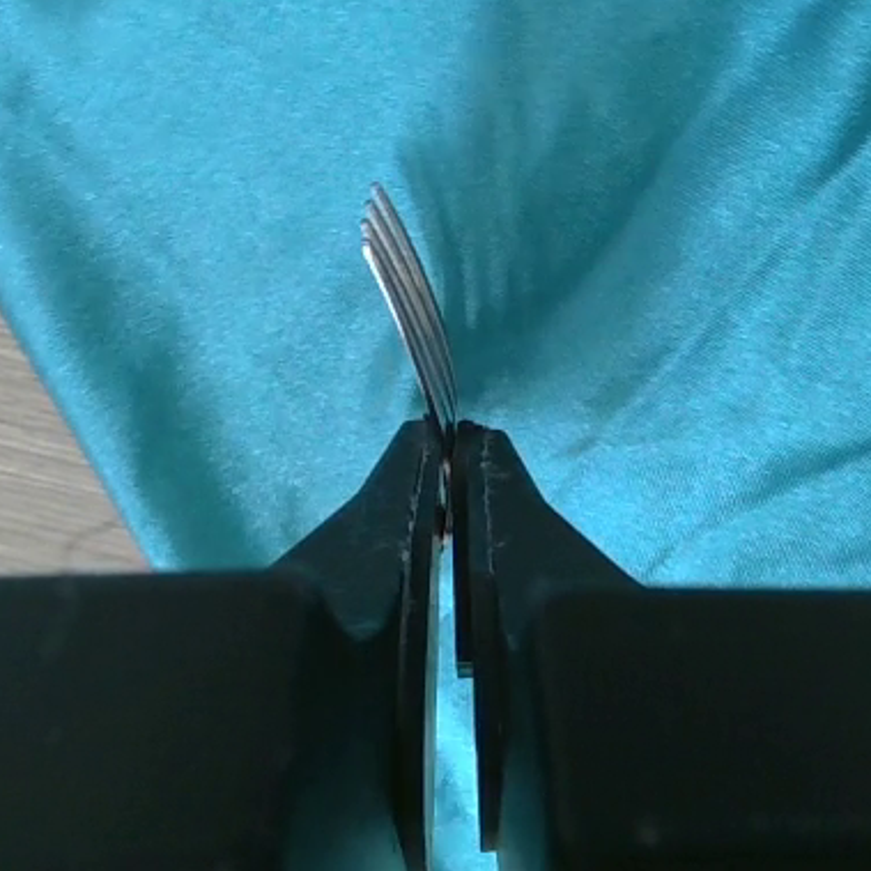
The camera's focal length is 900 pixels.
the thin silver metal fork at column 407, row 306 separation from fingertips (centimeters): 2.5
